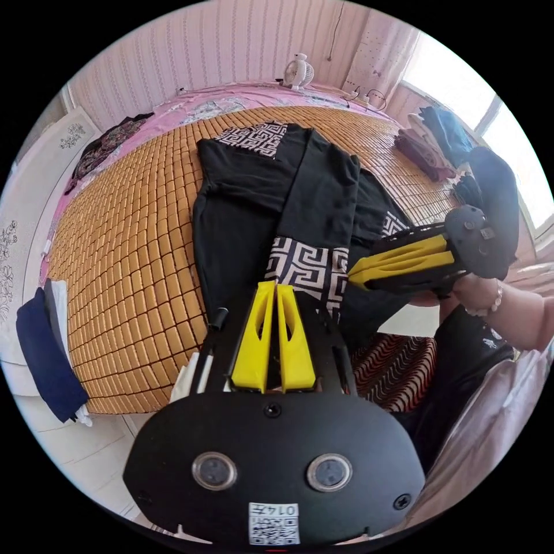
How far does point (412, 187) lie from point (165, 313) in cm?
73.6

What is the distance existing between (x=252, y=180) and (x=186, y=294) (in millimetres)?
253

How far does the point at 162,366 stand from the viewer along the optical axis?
20.0 centimetres

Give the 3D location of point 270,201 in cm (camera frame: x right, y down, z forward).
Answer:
(-1.6, -14.8, 27.7)

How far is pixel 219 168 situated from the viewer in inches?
11.56

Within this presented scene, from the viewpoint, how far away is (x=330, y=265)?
257 mm

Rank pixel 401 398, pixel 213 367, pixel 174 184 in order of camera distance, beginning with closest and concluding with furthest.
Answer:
1. pixel 213 367
2. pixel 401 398
3. pixel 174 184

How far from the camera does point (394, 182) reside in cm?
35.7

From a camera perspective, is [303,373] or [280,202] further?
[280,202]

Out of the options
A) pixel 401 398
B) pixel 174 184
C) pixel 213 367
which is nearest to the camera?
pixel 213 367

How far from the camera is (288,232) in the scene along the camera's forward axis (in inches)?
10.42

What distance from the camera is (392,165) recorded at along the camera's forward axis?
391mm

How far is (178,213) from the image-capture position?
270 mm

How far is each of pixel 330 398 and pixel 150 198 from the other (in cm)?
47.0

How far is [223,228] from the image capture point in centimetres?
26.0

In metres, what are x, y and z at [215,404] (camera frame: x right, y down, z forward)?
(-0.023, 0.043, 0.045)

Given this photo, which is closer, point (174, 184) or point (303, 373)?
point (303, 373)

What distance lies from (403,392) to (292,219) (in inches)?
15.98

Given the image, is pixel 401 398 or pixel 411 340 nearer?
pixel 401 398

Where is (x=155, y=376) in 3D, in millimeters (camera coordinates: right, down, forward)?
(-206, 157, 194)

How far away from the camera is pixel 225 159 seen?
1.024 feet

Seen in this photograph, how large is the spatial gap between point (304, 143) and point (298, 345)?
0.521 meters

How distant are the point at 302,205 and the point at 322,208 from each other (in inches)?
1.58
